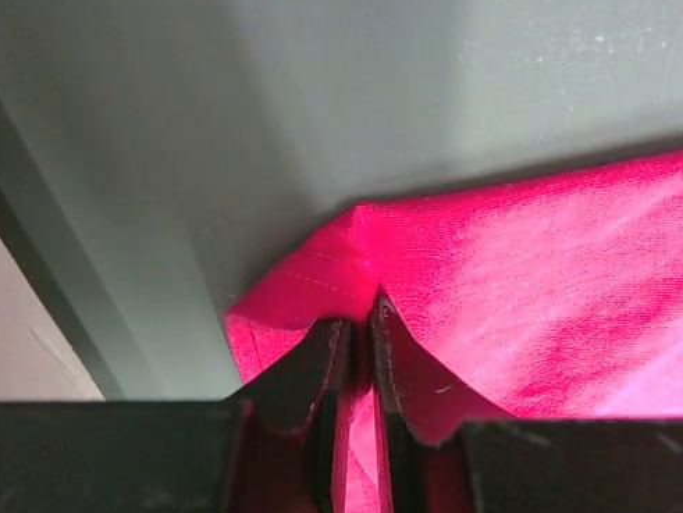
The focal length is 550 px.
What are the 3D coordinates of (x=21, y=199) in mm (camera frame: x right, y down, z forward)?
(-73, -13, 124)

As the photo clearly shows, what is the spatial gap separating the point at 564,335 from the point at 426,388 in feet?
0.275

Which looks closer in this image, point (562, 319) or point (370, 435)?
point (562, 319)

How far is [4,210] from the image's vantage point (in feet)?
0.413

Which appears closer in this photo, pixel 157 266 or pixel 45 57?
pixel 45 57

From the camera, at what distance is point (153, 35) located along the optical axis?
102 millimetres

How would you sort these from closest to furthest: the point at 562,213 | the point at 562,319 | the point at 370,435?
the point at 562,213, the point at 562,319, the point at 370,435

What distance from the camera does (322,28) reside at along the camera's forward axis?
0.335 feet

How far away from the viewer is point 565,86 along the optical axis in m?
0.111

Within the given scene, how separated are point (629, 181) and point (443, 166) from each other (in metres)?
0.043

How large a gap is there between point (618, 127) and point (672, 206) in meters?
0.025

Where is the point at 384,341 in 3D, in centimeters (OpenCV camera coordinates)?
(0.9, 1.7, 10.9)

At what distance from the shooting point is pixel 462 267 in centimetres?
13.5

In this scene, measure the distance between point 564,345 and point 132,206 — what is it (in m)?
0.121

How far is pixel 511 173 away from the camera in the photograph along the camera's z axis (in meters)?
0.124

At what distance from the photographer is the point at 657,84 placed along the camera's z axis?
0.111 meters

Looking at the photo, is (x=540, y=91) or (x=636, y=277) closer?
(x=540, y=91)

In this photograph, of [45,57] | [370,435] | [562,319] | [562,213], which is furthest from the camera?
[370,435]

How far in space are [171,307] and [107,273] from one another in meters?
0.019

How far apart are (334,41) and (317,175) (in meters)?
0.031

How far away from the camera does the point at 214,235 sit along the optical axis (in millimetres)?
133

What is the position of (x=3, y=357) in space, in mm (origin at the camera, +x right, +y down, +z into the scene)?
(-64, 19, 104)

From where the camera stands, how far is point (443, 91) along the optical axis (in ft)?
0.364
